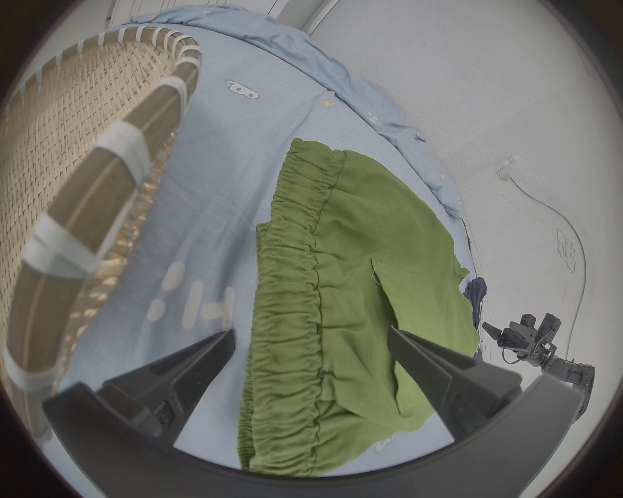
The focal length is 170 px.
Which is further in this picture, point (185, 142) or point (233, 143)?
point (233, 143)

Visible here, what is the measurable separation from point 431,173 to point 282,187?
647 mm

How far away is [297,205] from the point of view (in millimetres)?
91

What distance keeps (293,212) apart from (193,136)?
11.3 cm

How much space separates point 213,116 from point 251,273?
0.156 m

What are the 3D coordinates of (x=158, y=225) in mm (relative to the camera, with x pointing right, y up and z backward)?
(-87, 14, -76)

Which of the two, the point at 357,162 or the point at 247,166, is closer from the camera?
the point at 357,162

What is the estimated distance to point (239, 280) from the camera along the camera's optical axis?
9.6 centimetres

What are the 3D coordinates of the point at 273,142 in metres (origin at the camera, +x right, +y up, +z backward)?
(-0.037, 0.109, -0.152)

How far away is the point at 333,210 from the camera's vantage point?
0.334 ft

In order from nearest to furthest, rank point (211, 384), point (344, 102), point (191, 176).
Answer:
point (211, 384)
point (191, 176)
point (344, 102)

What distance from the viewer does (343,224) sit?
10.9 centimetres

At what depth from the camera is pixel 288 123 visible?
17.8cm

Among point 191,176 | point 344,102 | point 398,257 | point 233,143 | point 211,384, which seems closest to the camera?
point 211,384

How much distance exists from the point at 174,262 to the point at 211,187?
57mm

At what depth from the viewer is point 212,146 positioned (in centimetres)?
11.3

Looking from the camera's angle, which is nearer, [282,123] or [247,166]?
[247,166]

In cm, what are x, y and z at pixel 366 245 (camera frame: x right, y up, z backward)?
(4.4, 0.3, -13.0)

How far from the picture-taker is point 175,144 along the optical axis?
94mm

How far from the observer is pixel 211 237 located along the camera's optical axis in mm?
93

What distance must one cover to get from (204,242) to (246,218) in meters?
0.034

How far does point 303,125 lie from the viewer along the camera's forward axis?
19.5cm

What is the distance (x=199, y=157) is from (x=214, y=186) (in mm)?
31
